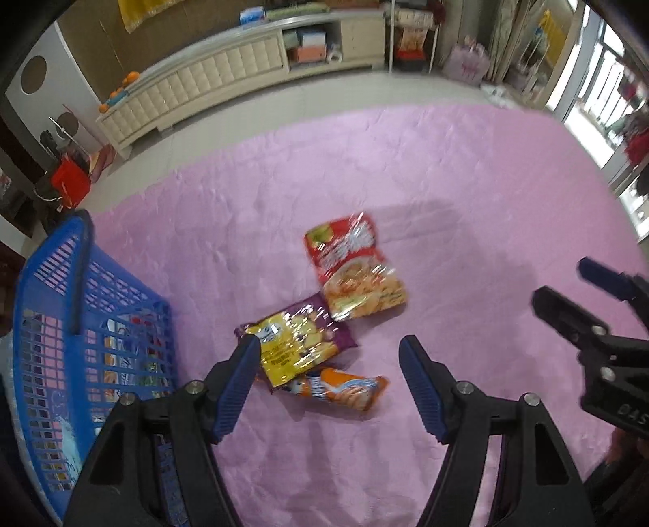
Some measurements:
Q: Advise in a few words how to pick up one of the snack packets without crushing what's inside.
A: Grip gently by the sealed edge.
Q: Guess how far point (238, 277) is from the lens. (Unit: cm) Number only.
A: 19.5
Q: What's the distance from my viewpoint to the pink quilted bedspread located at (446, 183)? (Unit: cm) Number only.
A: 21.5
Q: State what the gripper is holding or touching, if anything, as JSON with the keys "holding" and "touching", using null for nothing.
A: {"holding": null, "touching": null}
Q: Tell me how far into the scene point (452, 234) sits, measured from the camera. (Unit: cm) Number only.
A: 19.4
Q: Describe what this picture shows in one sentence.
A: Black gripper jaws reach over a pink cloth-covered surface with three colorful snack packets in the middle and a blue plastic basket on the left, with a room and a long pale cabinet in the background.
